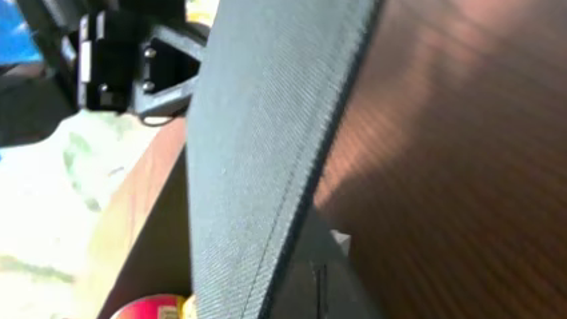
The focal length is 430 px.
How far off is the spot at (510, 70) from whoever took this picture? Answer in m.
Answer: 0.218 m
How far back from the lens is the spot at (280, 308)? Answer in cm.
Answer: 7.4 cm
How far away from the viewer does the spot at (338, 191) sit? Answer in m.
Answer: 0.291 m
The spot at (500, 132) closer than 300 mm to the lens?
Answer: yes
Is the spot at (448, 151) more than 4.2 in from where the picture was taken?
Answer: yes
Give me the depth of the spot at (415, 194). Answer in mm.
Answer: 232 mm
